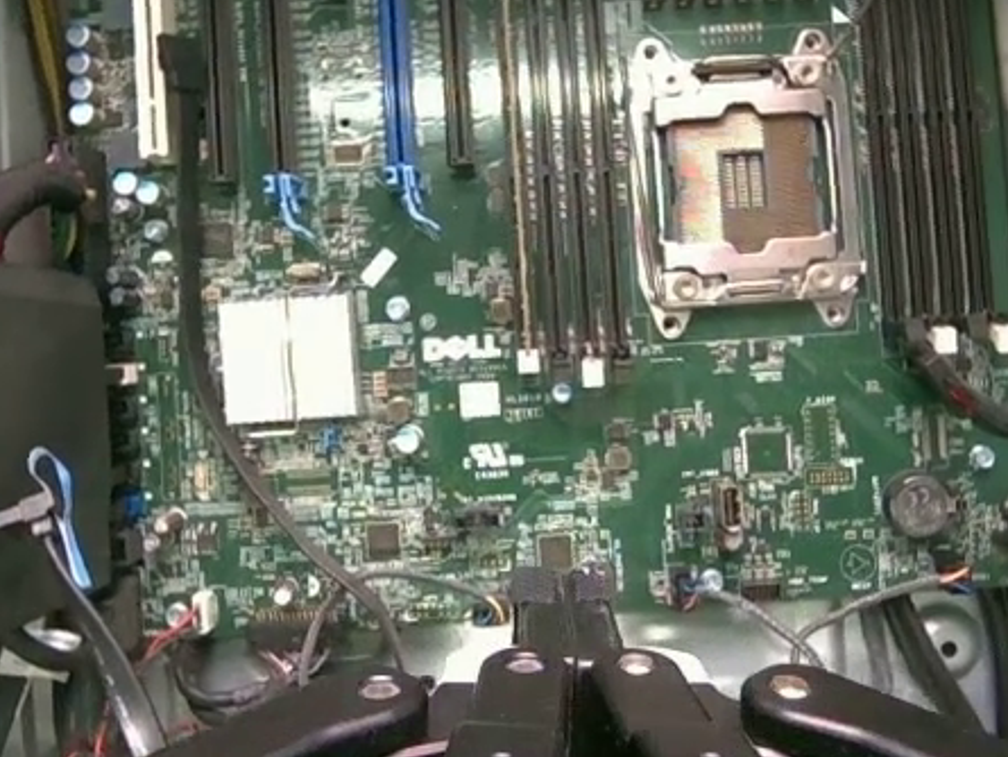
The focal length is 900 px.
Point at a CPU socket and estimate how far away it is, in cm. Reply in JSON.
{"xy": [741, 166], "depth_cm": 30.4}
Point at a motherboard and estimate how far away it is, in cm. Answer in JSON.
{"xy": [592, 189], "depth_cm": 30.5}
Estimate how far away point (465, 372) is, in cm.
30.6
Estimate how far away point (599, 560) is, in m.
0.303
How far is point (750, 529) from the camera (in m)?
0.303
